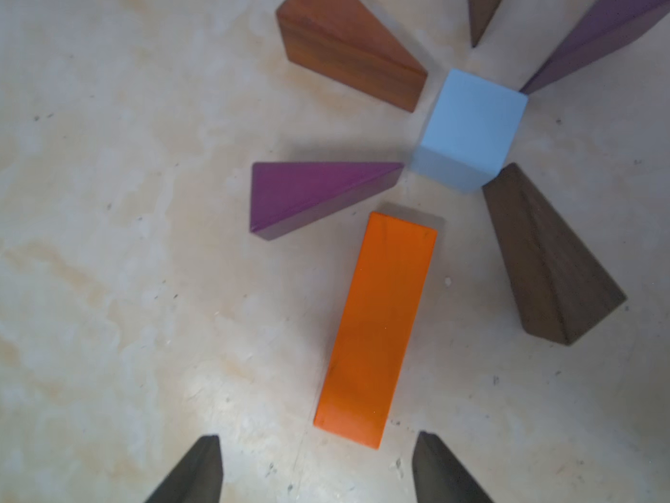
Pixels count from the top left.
whats the distance to the orange bar seen at x=392, y=267 from the gripper fingers
Answer: 6.7 cm.
teleop check: sideways distance from claw to the light-blue cube seen at x=472, y=127?
Answer: Right by 5.5 cm.
What is the vertical displacement of the light-blue cube seen at x=472, y=127 from the gripper axis in the gripper frame?
Answer: Up by 7.5 cm.
Along the gripper's forward direction, how far do the fingertips have left to the light-blue cube seen at x=472, y=127?
Answer: 6.5 cm.
